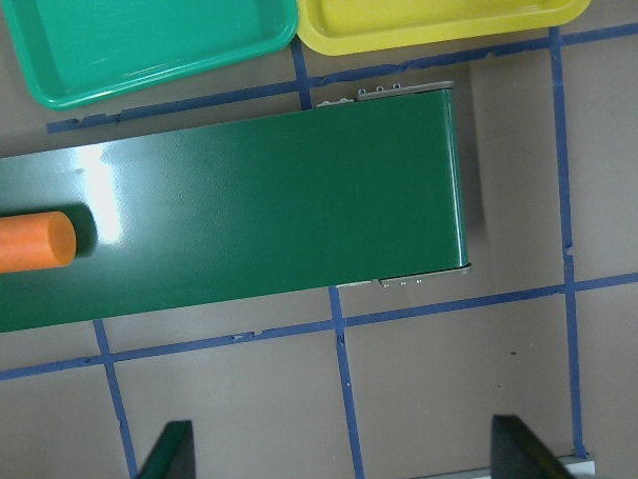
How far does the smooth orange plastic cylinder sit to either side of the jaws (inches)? 9.0 in left
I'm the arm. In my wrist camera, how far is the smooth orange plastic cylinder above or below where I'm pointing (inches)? 1.6 in up
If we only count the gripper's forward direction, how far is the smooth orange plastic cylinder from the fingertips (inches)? about 9.1 in
